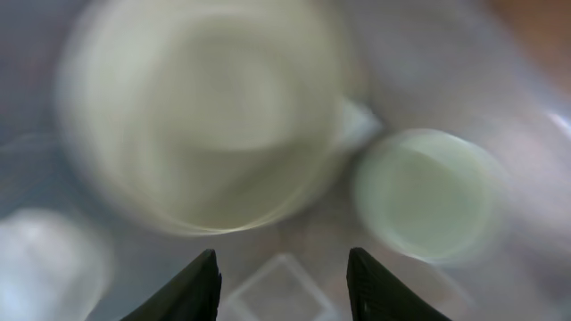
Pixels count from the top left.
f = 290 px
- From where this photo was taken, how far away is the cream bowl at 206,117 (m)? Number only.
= 0.264
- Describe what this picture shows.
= A blurry view from above shows a large cream bowl-like object, a smaller pale green cup-like object and a whitish item at the left edge, with two dark gripper fingertips at the bottom.
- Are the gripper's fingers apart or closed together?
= Apart
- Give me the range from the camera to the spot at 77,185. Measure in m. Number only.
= 0.291
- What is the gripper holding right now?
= Nothing
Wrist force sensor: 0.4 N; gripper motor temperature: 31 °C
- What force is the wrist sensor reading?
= The wrist force sensor reads 0.4 N.
